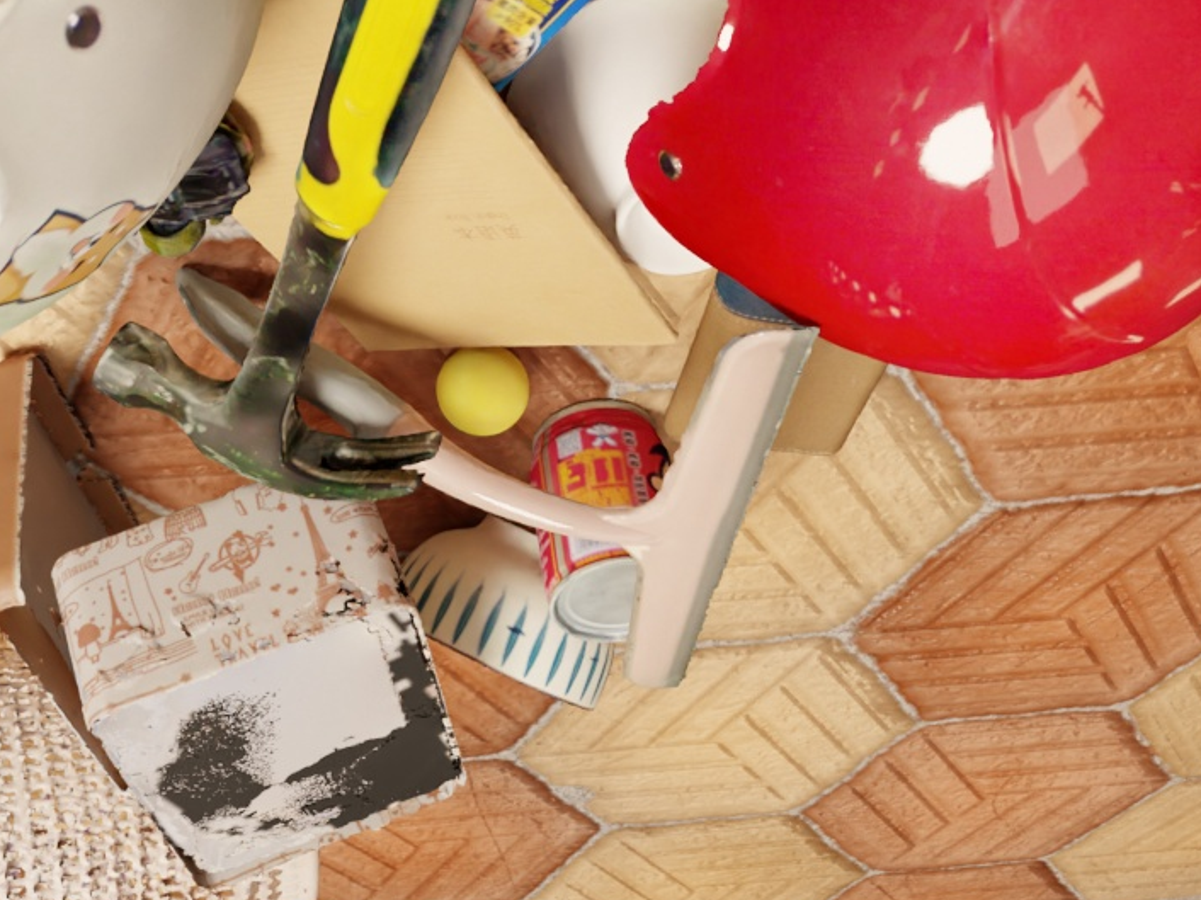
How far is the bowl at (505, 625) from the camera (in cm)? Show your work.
Edge pixels: (404, 559), (611, 663)
Actual size ≈ 11.3 cm
Apparent size = √((611 − 404)² + (663 − 559)²) = 232 px
Focal length ≈ 1560 px
Distance = focal length × actual size ÷ apparent size = 1560 × 11.3 ÷ 232 = 76.0 cm
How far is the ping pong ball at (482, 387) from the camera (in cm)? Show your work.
Edge pixels: (435, 392), (530, 392)
Actual size ≈ 4.1 cm
Apparent size = 530 − 435 = 95 px
Distance = focal length × actual size ÷ apparent size = 1560 × 4.1 ÷ 95 = 67.3 cm
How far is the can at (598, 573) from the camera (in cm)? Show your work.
Edge pixels: (623, 401), (570, 632)
Actual size ≈ 10.8 cm
Apparent size = √((623 − 570)² + (632 − 401)²) = 237 px
Distance = focal length × actual size ÷ apparent size = 1560 × 10.8 ÷ 237 = 71.1 cm
